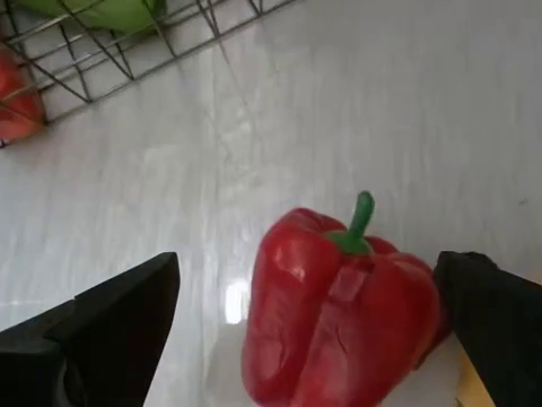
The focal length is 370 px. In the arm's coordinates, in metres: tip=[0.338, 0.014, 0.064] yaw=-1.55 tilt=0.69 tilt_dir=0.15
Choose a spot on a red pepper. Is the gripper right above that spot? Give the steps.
Red pepper: pixel (339, 305)
Going straight down, the gripper lands at: (309, 274)
Gap right in the image ≈ 0.009 m
Gap up in the image ≈ -0.009 m
Image right, in the arm's axes = (cos(yaw), sin(yaw)) = (cos(-1.55), sin(-1.55)) = (0.021, -1.000)
Image up, in the arm's axes = (-sin(yaw), cos(yaw)) = (1.000, 0.021)
Move = gap right × image right + gap up × image up = 0.009 × (0.021, -1.000) + (-0.009) × (1.000, 0.021) = (-0.009, -0.009) m
New position = tip + move = (0.338, 0.014) + (-0.009, -0.009) = (0.329, 0.005) m
Distance to move = √((-0.009)² + (-0.009)²) = 0.013 m
Lined up (within 0.02 m)? 0.013 < 0.02, so yes
